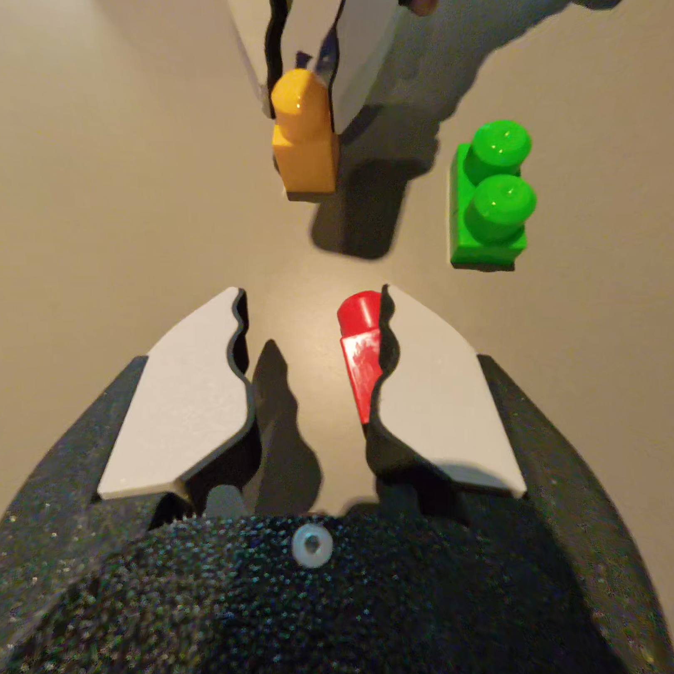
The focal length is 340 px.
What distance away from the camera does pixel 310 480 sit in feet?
0.539

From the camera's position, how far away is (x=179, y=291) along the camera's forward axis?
19.2cm

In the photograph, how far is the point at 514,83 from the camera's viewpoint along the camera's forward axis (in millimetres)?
213

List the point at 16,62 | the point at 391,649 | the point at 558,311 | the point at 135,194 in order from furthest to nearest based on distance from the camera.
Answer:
the point at 16,62
the point at 135,194
the point at 558,311
the point at 391,649

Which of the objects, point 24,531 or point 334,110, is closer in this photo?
point 24,531

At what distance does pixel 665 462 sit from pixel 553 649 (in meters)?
0.164

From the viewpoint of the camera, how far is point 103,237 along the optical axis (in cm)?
20.3

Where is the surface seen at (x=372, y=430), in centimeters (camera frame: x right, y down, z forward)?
(0.8, 2.1, 7.7)

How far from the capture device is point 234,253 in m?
0.196

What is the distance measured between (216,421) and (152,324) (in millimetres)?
142

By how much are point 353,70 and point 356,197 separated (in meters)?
0.068

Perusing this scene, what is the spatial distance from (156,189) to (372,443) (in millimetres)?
220

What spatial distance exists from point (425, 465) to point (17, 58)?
42.1 centimetres

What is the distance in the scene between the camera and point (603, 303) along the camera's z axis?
17.7 cm

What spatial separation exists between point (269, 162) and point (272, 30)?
7.6cm

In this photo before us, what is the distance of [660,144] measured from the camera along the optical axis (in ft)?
0.644

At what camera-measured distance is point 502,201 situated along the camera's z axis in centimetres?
15.0

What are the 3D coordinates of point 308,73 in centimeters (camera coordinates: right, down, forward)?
(-1.4, -12.3, 14.9)

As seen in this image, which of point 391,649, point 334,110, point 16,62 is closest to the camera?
point 391,649

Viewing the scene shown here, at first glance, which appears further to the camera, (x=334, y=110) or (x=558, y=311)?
(x=558, y=311)

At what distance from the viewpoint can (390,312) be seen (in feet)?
0.379

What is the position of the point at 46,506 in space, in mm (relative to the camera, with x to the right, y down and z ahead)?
(-50, 29, 56)

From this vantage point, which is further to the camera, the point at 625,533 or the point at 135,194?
the point at 135,194
